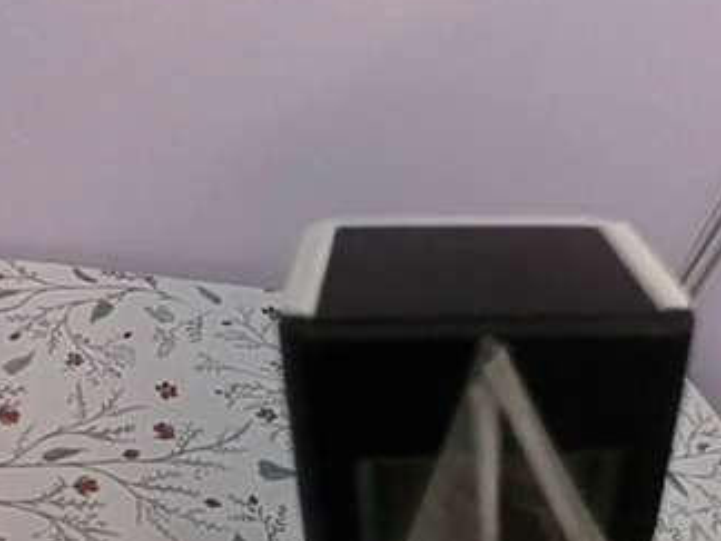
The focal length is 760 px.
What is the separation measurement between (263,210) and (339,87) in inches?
4.85

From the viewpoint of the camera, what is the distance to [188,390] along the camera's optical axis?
1.748ft

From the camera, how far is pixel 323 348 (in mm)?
53

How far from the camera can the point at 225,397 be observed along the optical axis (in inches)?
21.28

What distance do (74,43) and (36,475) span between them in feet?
0.978

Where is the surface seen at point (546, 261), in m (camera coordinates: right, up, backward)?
(0.015, 0.001, -0.059)

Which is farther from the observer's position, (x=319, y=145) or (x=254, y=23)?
(x=319, y=145)

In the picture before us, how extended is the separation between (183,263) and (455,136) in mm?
263

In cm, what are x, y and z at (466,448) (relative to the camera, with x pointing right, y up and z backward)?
(0.8, -1.3, -5.4)

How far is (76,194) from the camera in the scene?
58.1 centimetres

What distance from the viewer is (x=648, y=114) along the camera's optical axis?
0.724 meters

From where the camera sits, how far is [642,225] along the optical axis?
0.818m

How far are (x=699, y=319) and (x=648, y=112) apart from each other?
1.011ft

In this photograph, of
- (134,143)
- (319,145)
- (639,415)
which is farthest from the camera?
(319,145)

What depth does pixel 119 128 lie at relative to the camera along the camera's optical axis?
564mm

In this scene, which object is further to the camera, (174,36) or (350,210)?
(350,210)

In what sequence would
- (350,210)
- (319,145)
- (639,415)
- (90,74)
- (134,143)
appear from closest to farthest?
(639,415) → (90,74) → (134,143) → (319,145) → (350,210)

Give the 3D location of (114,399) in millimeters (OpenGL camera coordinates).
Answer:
(-170, -85, -498)

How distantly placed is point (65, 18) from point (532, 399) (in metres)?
0.537

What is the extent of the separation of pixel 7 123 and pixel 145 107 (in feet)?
0.352

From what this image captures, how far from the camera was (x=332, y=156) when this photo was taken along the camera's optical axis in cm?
64.2

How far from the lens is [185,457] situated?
480mm
